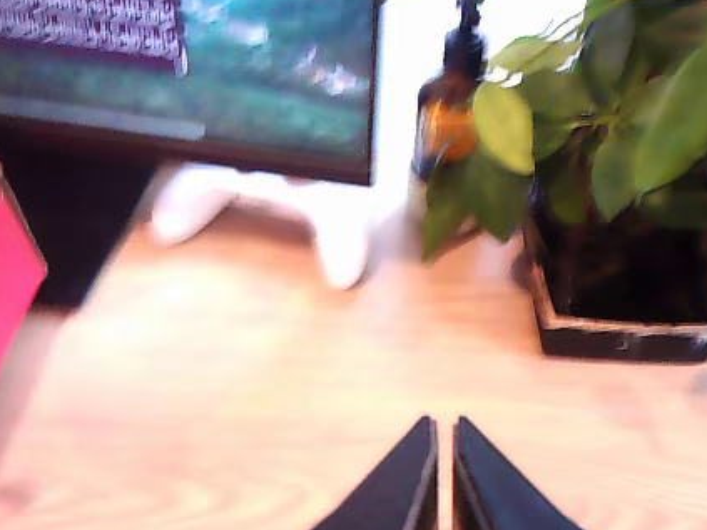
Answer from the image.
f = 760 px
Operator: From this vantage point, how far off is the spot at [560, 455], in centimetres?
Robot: Approx. 44.8 centimetres
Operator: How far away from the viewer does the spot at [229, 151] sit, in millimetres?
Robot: Approx. 445 millimetres
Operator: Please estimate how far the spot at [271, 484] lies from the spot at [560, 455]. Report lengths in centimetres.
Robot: Approx. 17.2 centimetres
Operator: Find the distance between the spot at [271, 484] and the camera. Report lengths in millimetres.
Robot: Approx. 439 millimetres
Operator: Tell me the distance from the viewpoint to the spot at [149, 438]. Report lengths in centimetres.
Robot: Approx. 45.9 centimetres
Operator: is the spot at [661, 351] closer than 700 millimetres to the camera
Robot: Yep
